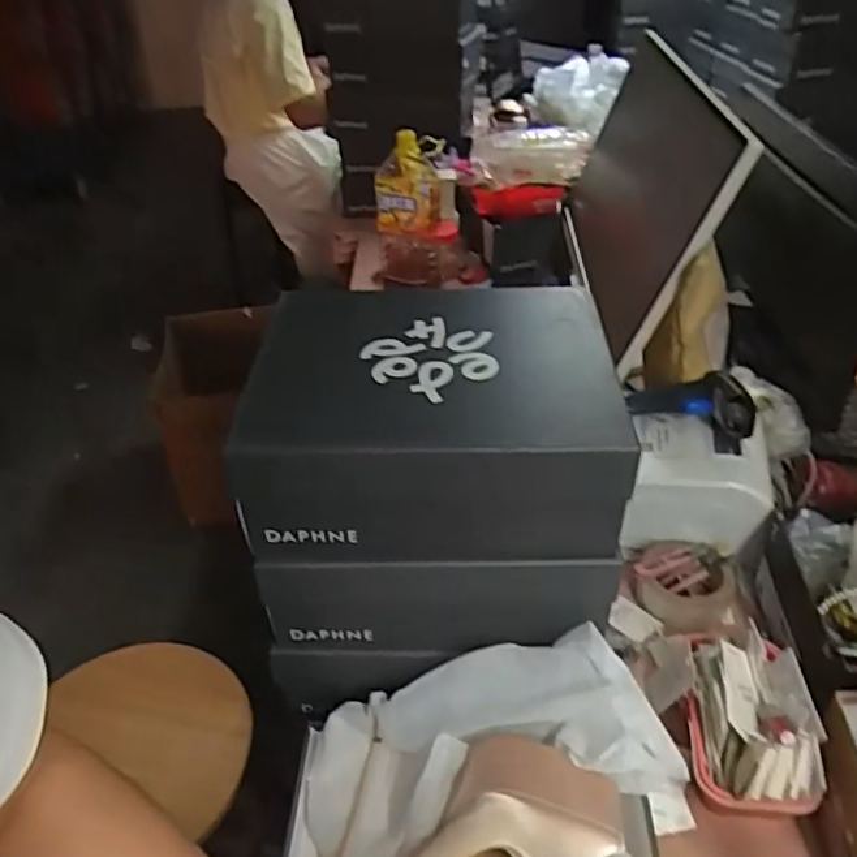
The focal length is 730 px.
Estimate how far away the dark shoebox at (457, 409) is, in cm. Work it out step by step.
Edges: (224, 450), (640, 450)
Real span ≈ 36.0 cm
Apparent span = 640 − 224 = 416 px
Depth = focal length × real span / apparent span = 730 × 36.0 / 416 = 63.2 cm
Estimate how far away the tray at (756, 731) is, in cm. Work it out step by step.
Edges: (752, 623), (752, 813)
Real span ≈ 16.9 cm
Apparent span = 813 − 623 = 190 px
Depth = focal length × real span / apparent span = 730 × 16.9 / 190 = 64.9 cm
